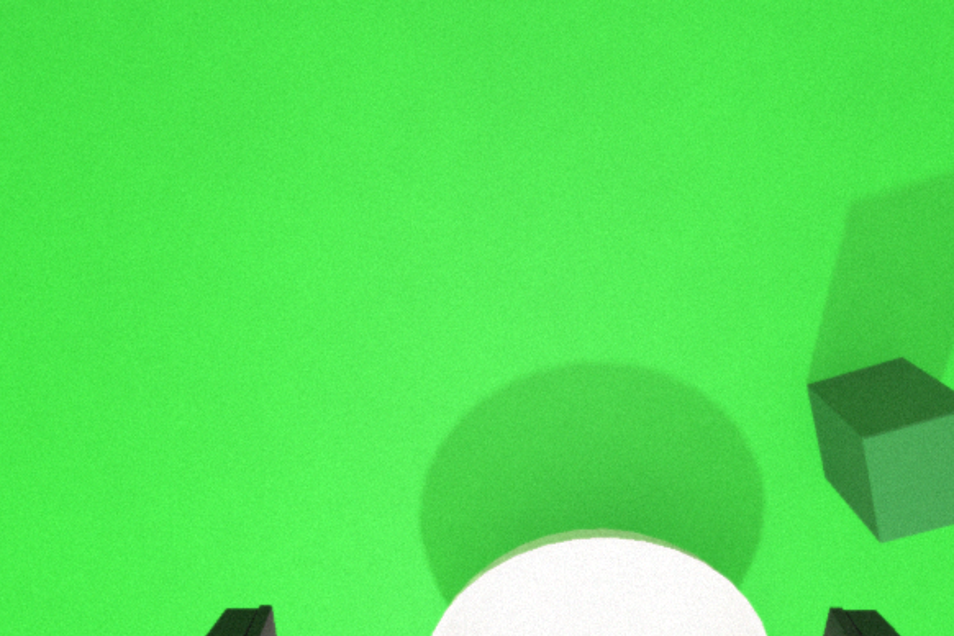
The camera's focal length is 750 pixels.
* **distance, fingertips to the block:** 17 centimeters
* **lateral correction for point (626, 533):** right
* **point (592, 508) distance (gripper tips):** 19 centimeters
